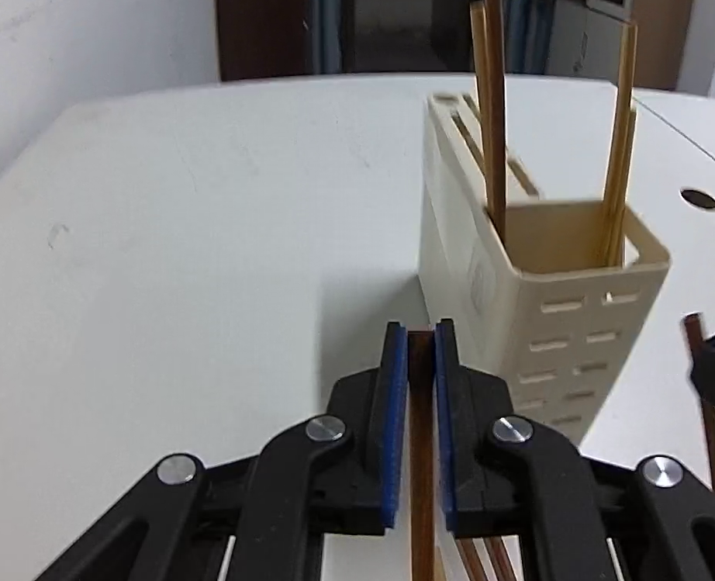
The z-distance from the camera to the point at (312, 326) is 36 centimetres.
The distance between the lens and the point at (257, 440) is 28 centimetres.
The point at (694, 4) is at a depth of 151 centimetres.
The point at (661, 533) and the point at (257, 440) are 26 centimetres apart.
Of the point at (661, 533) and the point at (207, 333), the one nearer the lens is the point at (661, 533).
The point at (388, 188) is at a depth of 50 centimetres.
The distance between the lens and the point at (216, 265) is 41 centimetres.
